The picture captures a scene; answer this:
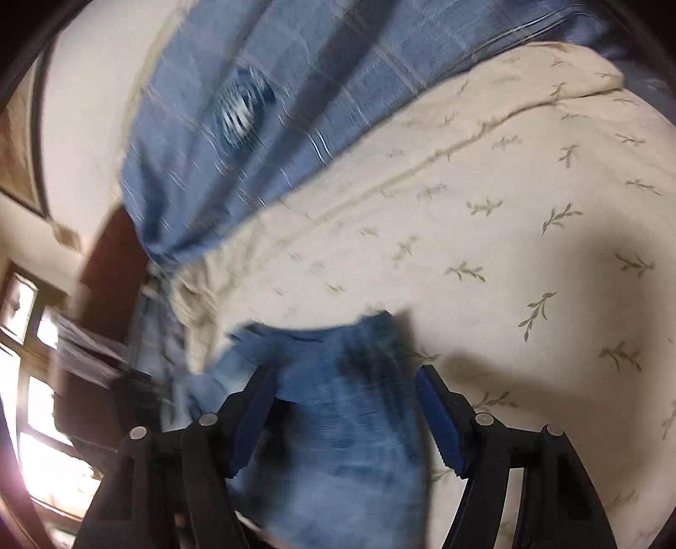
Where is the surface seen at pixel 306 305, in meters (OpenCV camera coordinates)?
(-0.033, 0.009, 0.249)

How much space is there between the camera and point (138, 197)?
47.4 cm

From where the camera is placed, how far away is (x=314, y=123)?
0.30 meters

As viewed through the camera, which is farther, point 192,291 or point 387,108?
point 192,291

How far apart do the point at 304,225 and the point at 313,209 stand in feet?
0.08

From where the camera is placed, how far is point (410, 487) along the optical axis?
0.11 metres

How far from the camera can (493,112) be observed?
0.14 meters

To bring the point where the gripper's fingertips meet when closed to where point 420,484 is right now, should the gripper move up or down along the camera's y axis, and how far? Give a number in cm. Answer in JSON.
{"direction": "down", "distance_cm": 6.2}

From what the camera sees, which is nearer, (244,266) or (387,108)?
(387,108)

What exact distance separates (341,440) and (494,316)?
0.12m

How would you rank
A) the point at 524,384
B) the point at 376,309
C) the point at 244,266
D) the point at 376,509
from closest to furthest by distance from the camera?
the point at 524,384
the point at 376,509
the point at 376,309
the point at 244,266

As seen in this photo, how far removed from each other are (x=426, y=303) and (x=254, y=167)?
1.147 feet

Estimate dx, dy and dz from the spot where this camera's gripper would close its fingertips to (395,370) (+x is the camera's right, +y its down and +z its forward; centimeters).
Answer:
(2.8, 0.4, 0.4)

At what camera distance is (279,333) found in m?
0.24

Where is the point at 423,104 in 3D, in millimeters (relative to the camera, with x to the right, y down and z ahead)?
(85, -199, 205)

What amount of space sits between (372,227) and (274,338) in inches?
5.39

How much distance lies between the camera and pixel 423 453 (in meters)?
0.12

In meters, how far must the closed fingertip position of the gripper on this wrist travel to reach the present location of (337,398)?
0.03

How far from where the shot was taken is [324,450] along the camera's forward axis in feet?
0.52

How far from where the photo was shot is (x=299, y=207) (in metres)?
0.34

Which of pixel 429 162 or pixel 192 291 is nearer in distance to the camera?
pixel 429 162

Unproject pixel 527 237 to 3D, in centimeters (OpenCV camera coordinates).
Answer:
(9.8, -3.1, 10.9)

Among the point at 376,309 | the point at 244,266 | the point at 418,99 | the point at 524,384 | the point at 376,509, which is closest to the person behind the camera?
the point at 524,384

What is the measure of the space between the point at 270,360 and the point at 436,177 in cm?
21.2

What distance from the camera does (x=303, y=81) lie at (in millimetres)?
244

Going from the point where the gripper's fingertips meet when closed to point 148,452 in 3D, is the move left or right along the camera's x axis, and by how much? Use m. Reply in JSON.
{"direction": "left", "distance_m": 0.061}
